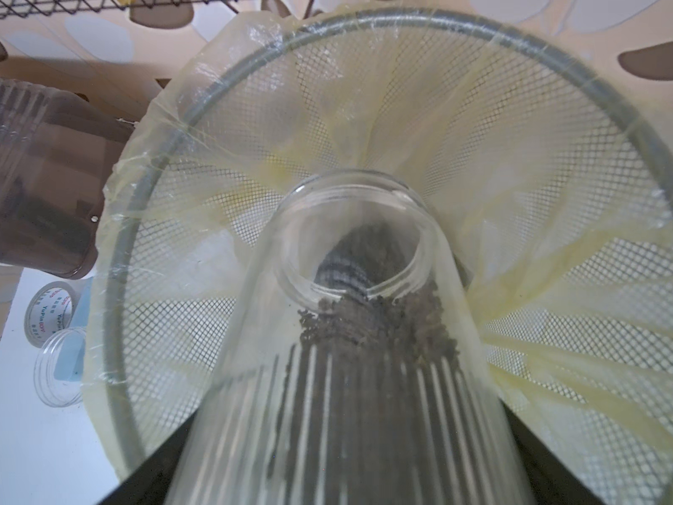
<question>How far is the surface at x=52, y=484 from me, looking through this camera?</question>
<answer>0.443 metres.</answer>
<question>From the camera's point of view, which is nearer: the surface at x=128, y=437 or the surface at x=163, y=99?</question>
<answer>The surface at x=128, y=437.</answer>
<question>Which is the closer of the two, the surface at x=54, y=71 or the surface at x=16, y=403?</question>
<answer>The surface at x=54, y=71.</answer>
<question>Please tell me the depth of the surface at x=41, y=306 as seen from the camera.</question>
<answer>0.484 metres.</answer>
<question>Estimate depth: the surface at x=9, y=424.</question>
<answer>0.482 metres.</answer>
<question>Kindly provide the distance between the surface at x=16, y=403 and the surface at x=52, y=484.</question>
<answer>0.144 metres.</answer>
